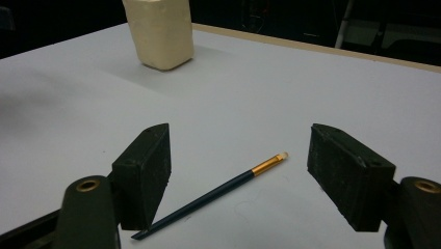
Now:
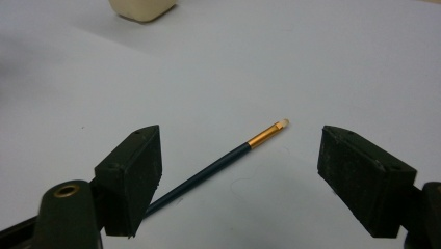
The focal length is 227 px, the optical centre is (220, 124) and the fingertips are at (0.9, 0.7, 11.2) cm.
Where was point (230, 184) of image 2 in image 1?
[234, 206]
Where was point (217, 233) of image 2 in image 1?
out of view
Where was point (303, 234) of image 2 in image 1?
out of view
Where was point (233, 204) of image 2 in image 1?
[237, 224]
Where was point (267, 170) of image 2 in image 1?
[269, 195]
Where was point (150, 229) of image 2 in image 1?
[156, 244]
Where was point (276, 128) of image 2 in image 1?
[276, 159]
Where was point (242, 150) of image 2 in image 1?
[246, 177]
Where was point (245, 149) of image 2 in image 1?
[249, 176]
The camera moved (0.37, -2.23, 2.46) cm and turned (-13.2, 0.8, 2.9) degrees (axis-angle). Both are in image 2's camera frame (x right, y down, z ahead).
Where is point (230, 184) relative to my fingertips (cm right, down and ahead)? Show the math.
In image 1: (234, 206)
Lens distortion: small
Corrected for the turn = (234, 206) rotated by (13.2, -0.8, -2.9) degrees = (233, 150)
Disparity in y = 150 − 184 = -34 px
Pixels from centre = 150 − 124 = 26 px
Depth = (focal length × move down − pixels from centre × move ahead) ÷ disparity = (227 × (-2.23) − 26 × 2.46) ÷ (-34) = (-506.21 − 63.96) ÷ (-34) = -570.17 ÷ (-34) = 16.8 cm
Right of the camera = (x − centre x) × depth ÷ focal length = (230 − 220) × 16.8 ÷ 227 = 0.7 cm
Down from the camera = (y − centre y) × depth ÷ focal length = (184 − 124) × 16.8 ÷ 227 = 4.4 cm
Offset = (right, down, depth) − fingertips = (0.7, 4.4, 16.8) − (0.9, 0.7, 11.2) = (-0.2, 3.7, 5.6) cm
Would the fingertips close on that exact spot? no
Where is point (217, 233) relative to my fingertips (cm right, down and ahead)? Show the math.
In image 1: out of view, so can't triangulate
Depth ≈ 14.8 cm
Right of the camera = (x − centre x) × depth ÷ focal length = (217 − 220) × 14.8 ÷ 227 = -0.2 cm
Down from the camera = (y − centre y) × depth ÷ focal length = (233 − 124) × 14.8 ÷ 227 = 7.1 cm
Offset = (right, down, depth) − fingertips = (-0.2, 7.1, 14.8) − (0.9, 0.7, 11.2) = (-1.1, 6.4, 3.6) cm
Would the fingertips close on that exact spot? no
